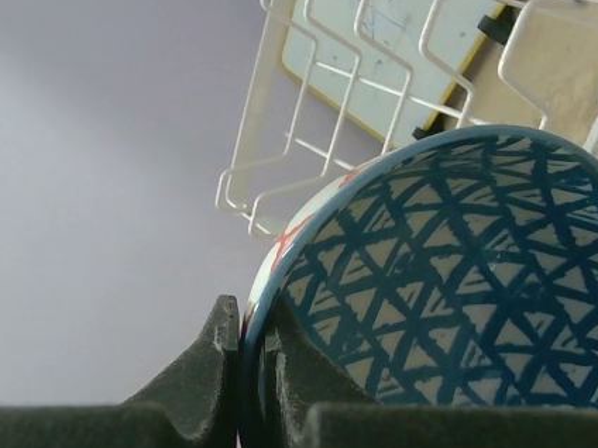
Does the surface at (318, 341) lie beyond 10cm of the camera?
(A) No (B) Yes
B
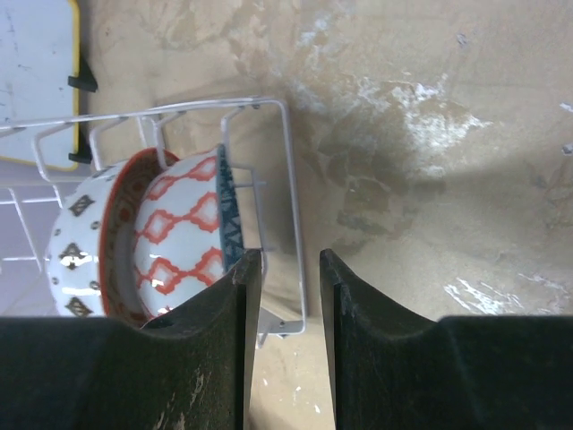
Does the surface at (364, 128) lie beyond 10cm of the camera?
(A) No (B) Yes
B
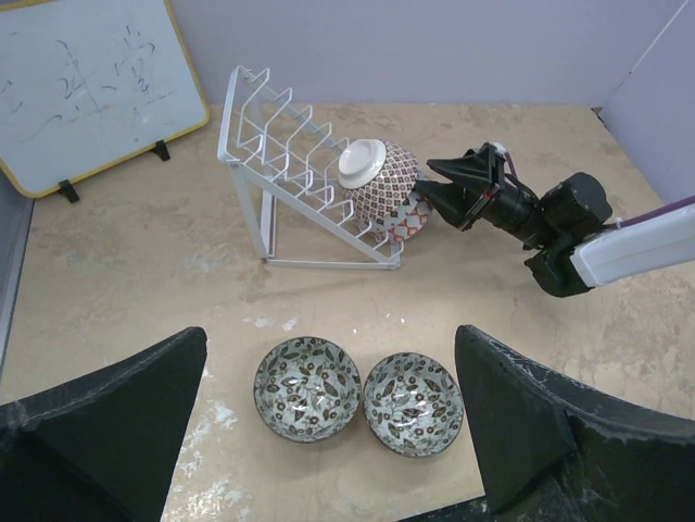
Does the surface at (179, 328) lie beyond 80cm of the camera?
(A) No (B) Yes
A
